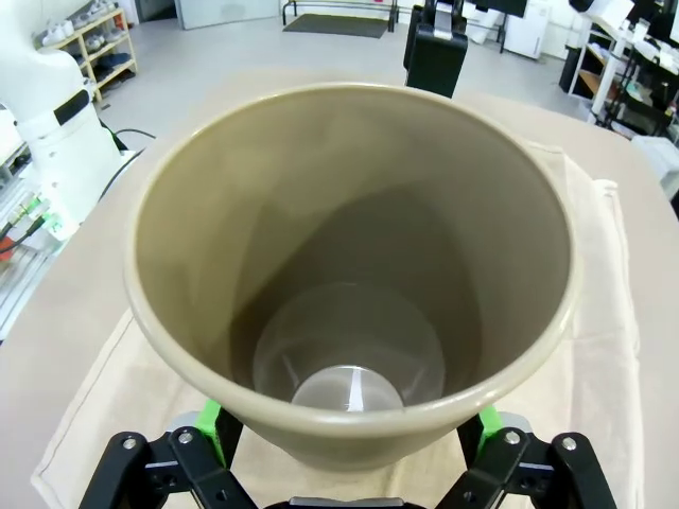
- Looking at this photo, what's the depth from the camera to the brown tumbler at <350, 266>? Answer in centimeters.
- Roughly 16.0 centimeters
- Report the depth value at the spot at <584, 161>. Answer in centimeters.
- Roughly 35.1 centimeters
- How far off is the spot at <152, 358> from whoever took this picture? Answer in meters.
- Roughly 0.215 meters
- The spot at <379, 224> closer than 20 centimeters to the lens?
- Yes
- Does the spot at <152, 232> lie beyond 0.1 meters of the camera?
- No
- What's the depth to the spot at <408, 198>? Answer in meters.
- Roughly 0.130 meters
